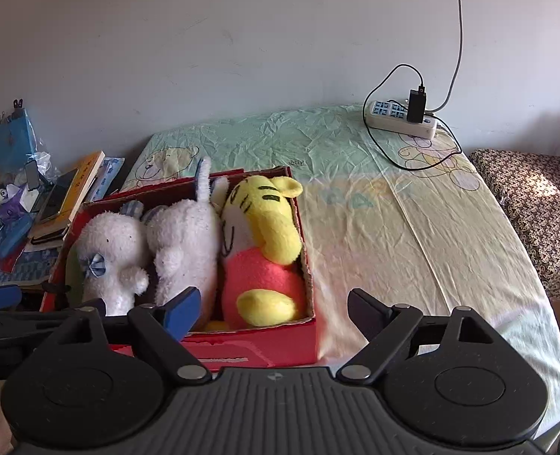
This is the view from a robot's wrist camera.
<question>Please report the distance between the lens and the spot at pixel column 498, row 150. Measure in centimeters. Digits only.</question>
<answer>70.0</answer>
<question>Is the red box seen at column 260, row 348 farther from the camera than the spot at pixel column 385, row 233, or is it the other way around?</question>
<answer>spot at pixel column 385, row 233</answer>
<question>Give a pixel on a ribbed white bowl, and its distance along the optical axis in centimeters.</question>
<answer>not in frame</answer>
